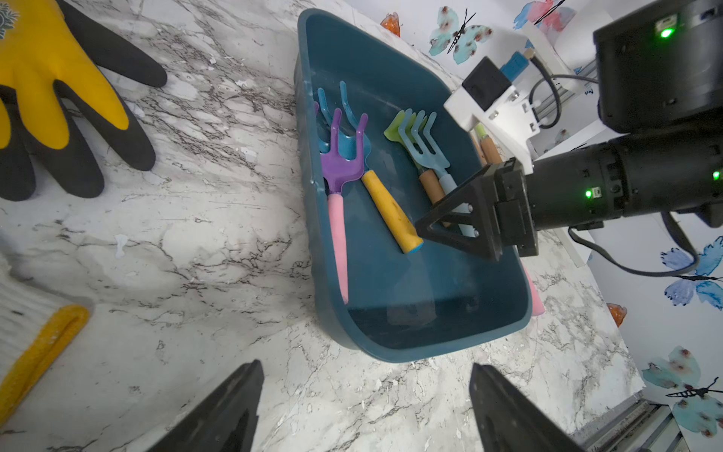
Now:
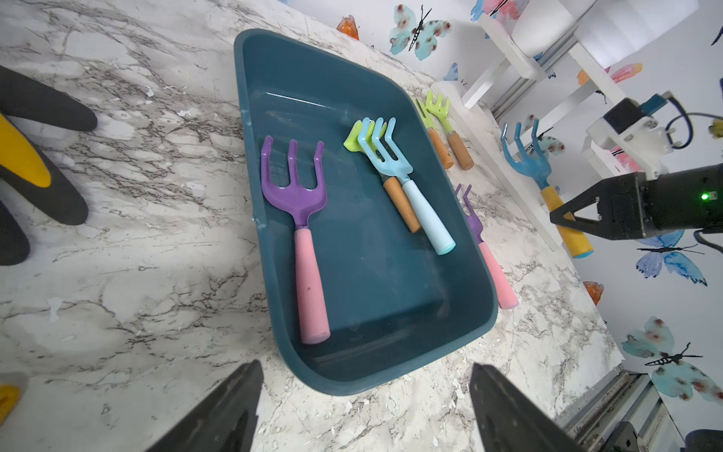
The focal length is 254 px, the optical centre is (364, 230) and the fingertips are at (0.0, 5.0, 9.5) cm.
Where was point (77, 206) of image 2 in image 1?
[147, 153]
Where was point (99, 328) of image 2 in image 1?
[158, 269]
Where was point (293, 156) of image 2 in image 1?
[336, 125]
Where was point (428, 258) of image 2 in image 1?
[459, 254]
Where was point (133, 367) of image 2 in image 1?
[186, 311]
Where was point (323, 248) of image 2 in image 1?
[355, 227]
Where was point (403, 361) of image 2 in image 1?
[432, 343]
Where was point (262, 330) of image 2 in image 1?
[302, 297]
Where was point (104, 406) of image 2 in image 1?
[159, 343]
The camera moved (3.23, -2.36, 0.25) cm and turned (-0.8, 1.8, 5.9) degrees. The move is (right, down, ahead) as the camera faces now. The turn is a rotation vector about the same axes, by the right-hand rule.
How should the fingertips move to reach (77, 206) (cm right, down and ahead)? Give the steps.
Match in image 1: (147, 153)
Lens distortion: small
Corrected for the turn = (147, 153) rotated by (0.8, -1.8, -5.9) degrees = (125, 171)
Parallax in x = 125 − 77 = 48 px
Pixels from centre = 125 − 364 = -239 px
Depth = (focal length × move right − pixels from centre × move ahead) / parallax = (254 × 3.23 − (-239) × 0.25) / 48 = (820.42 − (-59.75)) / 48 = 880.17 / 48 = 18.3 cm
Right of the camera ≈ -20.9 cm
Down from the camera ≈ -1.6 cm
From the fingertips = (right, down, depth) − fingertips = (-20.9, -1.6, 18.3) − (0.0, 5.0, 9.5) = (-20.9, -6.6, 8.8) cm
Would closing now pinch that exact spot? no
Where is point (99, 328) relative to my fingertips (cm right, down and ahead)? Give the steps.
Match in image 1: (158, 269)
Lens distortion: small
Corrected for the turn = (158, 269) rotated by (0.8, -1.8, -5.9) degrees = (150, 288)
Parallax in x = 150 − 99 = 51 px
Pixels from centre = 150 − 364 = -214 px
Depth = (focal length × move right − pixels from centre × move ahead) / parallax = (254 × 3.23 − (-214) × 0.25) / 51 = (820.42 − (-53.5)) / 51 = 873.92 / 51 = 17.1 cm
Right of the camera ≈ -18.0 cm
Down from the camera ≈ 6.2 cm
From the fingertips = (right, down, depth) − fingertips = (-18.0, 6.2, 17.1) − (0.0, 5.0, 9.5) = (-18.0, 1.2, 7.6) cm
Would closing now pinch that exact spot? no
